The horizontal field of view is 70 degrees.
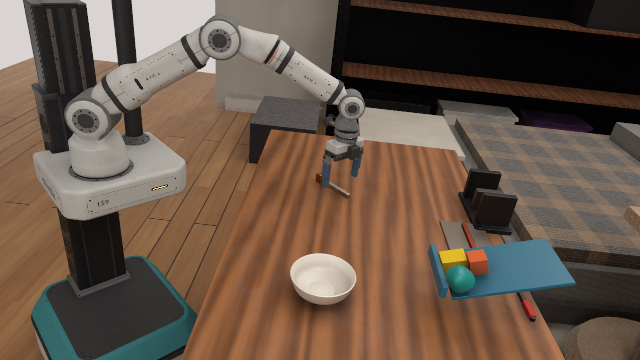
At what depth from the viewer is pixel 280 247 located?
1071 millimetres

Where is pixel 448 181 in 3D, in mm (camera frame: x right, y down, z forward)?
(417, 5, 1471)

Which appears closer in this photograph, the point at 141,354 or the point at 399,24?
the point at 141,354

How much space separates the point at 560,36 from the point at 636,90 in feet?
2.702

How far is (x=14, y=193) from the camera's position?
8.398 ft

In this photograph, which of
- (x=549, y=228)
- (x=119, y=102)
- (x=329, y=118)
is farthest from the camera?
(x=549, y=228)

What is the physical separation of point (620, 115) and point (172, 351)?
3.946 m

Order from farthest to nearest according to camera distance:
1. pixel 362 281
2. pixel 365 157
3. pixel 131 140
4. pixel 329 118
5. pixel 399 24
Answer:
1. pixel 399 24
2. pixel 365 157
3. pixel 131 140
4. pixel 329 118
5. pixel 362 281

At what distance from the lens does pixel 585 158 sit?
286.1 cm

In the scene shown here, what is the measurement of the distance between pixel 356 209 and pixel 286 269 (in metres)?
0.331

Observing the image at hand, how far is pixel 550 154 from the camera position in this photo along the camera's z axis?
2.860 m

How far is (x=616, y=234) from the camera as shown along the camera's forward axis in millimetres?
2070

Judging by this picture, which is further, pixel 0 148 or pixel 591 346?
pixel 0 148

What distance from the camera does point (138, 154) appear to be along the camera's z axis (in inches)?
53.58

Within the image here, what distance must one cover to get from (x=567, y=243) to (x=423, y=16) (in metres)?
2.202

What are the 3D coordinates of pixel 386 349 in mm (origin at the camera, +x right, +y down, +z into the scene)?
(122, 311, 833)

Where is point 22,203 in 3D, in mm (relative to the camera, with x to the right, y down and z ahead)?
(-1629, 129, 2482)

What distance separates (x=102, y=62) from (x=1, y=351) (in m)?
4.027

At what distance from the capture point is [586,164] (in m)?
2.775

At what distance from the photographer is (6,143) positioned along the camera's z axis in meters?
3.080

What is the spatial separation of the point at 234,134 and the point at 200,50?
99.96 inches

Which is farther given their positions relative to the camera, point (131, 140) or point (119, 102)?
point (131, 140)

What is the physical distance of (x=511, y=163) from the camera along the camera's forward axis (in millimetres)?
2670
